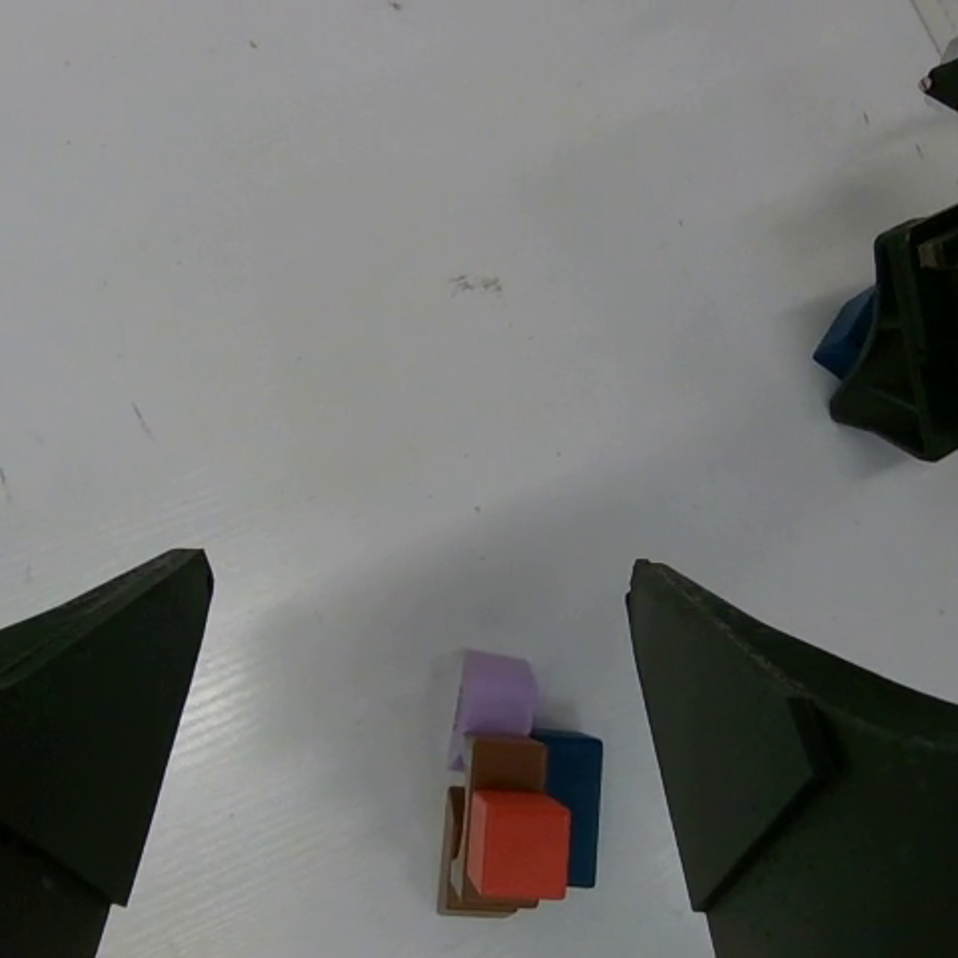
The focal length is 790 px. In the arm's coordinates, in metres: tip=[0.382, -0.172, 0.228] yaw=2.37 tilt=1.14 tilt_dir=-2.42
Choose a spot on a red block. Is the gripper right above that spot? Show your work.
Red block: at (517, 839)
Where the gripper would land: (361, 640)
Gap right in the image: about 0.051 m
Gap up in the image: about -0.071 m
Image right, in the arm's axes = (cos(yaw), sin(yaw)) = (cos(2.37), sin(2.37)) = (-0.717, 0.697)
Image up, in the arm's axes = (-sin(yaw), cos(yaw)) = (-0.697, -0.717)
Move = gap right * image right + gap up * image up = 0.051 * (-0.717, 0.697) + (-0.071) * (-0.697, -0.717) = (0.013, 0.086) m
New position = tip + move = (0.382, -0.172) + (0.013, 0.086) = (0.395, -0.086) m
Length of the move = sqrt(0.013^2 + 0.086^2) = 0.087 m
Lined up (within 0.02 m)? 0.087 >= 0.02, so no
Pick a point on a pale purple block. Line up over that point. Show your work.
Pale purple block: at (495, 689)
Where the gripper would land: (361, 640)
Gap right in the image: about 0.056 m
Gap up in the image: about -0.021 m
Image right, in the arm's axes = (cos(yaw), sin(yaw)) = (cos(2.37), sin(2.37)) = (-0.717, 0.697)
Image up, in the arm's axes = (-sin(yaw), cos(yaw)) = (-0.697, -0.717)
Move = gap right * image right + gap up * image up = 0.056 * (-0.717, 0.697) + (-0.021) * (-0.697, -0.717) = (-0.026, 0.054) m
New position = tip + move = (0.382, -0.172) + (-0.026, 0.054) = (0.356, -0.118) m
Length of the move = sqrt((-0.026)^2 + 0.054^2) = 0.060 m
Lined up already (within 0.02 m)? 0.060 >= 0.02, so no
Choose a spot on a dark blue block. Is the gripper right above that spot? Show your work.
Dark blue block: at (837, 354)
Where the gripper would land: (361, 640)
Gap right in the image: about 0.238 m
Gap up in the image: about 0.147 m
Image right, in the arm's axes = (cos(yaw), sin(yaw)) = (cos(2.37), sin(2.37)) = (-0.717, 0.697)
Image up, in the arm's axes = (-sin(yaw), cos(yaw)) = (-0.697, -0.717)
Move = gap right * image right + gap up * image up = 0.238 * (-0.717, 0.697) + 0.147 * (-0.697, -0.717) = (-0.273, 0.060) m
New position = tip + move = (0.382, -0.172) + (-0.273, 0.060) = (0.109, -0.112) m
Length of the move = sqrt((-0.273)^2 + 0.060^2) = 0.280 m
Lined up (within 0.02 m)? 0.280 >= 0.02, so no
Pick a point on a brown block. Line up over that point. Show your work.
Brown block: at (448, 899)
Where the gripper would land: (361, 640)
Gap right in the image: about 0.037 m
Gap up in the image: about -0.104 m
Image right, in the arm's axes = (cos(yaw), sin(yaw)) = (cos(2.37), sin(2.37)) = (-0.717, 0.697)
Image up, in the arm's axes = (-sin(yaw), cos(yaw)) = (-0.697, -0.717)
Move = gap right * image right + gap up * image up = 0.037 * (-0.717, 0.697) + (-0.104) * (-0.697, -0.717) = (0.046, 0.100) m
New position = tip + move = (0.382, -0.172) + (0.046, 0.100) = (0.428, -0.072) m
Length of the move = sqrt(0.046^2 + 0.100^2) = 0.110 m
Lined up already (within 0.02 m)? 0.110 >= 0.02, so no
